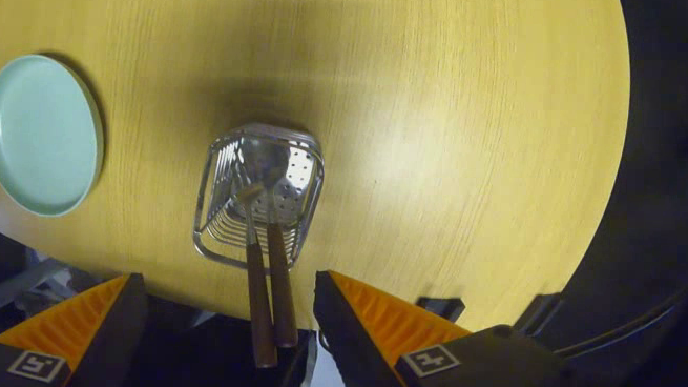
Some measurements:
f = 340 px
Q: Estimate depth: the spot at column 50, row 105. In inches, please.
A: Approx. 10.3 in.
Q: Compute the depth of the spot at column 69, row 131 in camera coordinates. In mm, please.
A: Approx. 275 mm.
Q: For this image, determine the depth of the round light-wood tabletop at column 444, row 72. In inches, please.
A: Approx. 11.2 in.
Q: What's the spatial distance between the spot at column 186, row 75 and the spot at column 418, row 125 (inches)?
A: Approx. 8.5 in.
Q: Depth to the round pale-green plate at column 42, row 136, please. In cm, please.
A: Approx. 27.4 cm.
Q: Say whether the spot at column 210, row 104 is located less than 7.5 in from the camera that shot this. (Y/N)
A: N.
